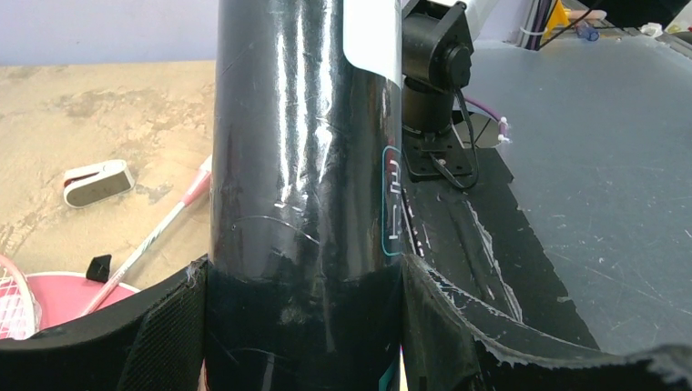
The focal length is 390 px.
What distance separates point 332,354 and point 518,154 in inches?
16.69

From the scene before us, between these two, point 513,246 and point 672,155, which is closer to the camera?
point 513,246

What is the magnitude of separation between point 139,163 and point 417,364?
1.445ft

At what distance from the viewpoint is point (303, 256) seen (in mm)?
107

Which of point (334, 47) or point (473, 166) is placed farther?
point (473, 166)

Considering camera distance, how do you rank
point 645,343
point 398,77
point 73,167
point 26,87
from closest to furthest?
1. point 398,77
2. point 645,343
3. point 73,167
4. point 26,87

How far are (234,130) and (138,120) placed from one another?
0.49m

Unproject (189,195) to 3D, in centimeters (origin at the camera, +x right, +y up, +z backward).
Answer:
(-15.3, 0.0, -37.7)

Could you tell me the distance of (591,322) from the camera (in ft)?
0.99

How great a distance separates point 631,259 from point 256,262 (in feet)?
1.22

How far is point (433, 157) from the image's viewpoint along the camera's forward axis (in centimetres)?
44.2

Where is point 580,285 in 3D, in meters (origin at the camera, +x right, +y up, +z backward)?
(0.195, -0.075, -0.328)

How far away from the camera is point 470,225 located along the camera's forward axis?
38.0cm

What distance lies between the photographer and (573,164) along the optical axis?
45.2cm

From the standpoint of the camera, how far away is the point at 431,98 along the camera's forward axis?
44.2 centimetres

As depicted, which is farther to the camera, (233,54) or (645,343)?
(645,343)

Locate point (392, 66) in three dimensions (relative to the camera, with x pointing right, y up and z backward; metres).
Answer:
(0.015, 0.042, -0.129)

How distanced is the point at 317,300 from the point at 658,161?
515 mm

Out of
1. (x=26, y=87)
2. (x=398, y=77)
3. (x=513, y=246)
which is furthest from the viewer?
(x=26, y=87)

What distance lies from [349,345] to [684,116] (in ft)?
2.10

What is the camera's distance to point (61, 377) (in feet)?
0.20

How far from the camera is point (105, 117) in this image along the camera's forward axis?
52.7 centimetres

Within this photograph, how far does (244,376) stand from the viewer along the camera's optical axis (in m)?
0.11
